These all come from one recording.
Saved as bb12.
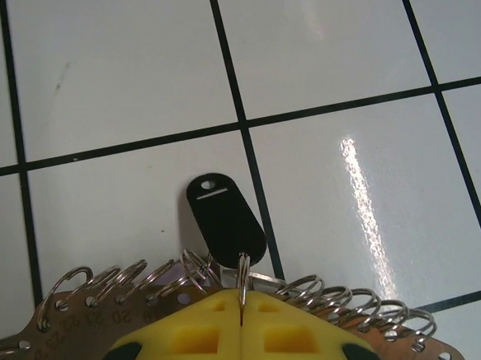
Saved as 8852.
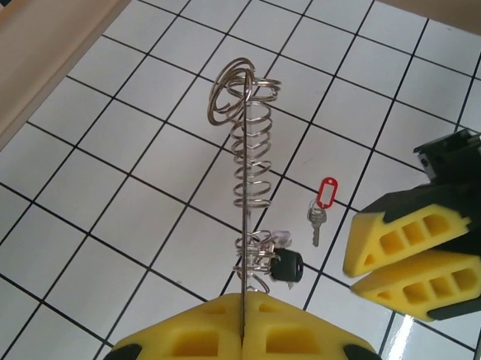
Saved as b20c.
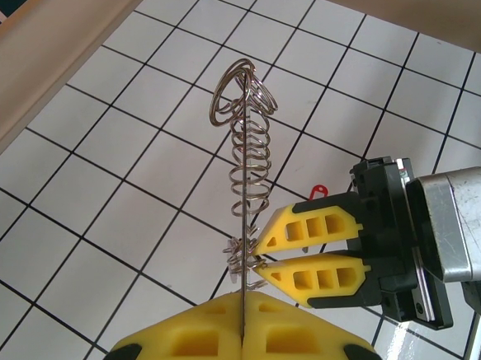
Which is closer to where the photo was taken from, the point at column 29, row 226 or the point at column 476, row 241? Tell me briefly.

The point at column 476, row 241 is nearer the lens.

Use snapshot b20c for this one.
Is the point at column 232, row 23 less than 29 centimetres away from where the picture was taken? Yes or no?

no

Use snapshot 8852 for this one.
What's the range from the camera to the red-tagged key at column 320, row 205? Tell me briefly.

That's 45.3 centimetres.

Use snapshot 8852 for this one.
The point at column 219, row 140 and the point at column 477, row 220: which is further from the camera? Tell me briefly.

Looks like the point at column 219, row 140.

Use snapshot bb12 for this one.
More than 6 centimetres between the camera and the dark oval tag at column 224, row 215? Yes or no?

yes

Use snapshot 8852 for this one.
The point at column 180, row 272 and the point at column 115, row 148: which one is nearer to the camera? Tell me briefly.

I'd say the point at column 180, row 272.

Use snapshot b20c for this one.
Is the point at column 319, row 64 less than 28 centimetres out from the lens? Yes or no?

no

